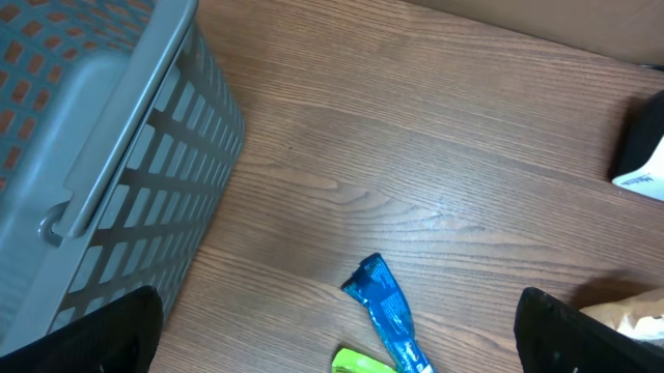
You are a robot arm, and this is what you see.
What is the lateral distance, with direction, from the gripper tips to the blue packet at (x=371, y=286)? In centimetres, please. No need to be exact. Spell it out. right: four centimetres
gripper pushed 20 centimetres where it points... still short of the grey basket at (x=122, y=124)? no
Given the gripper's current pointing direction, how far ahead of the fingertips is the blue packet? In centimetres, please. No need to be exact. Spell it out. twenty-two centimetres
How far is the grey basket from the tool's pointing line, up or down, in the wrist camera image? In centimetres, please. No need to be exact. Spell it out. up: three centimetres
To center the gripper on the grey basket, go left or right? left
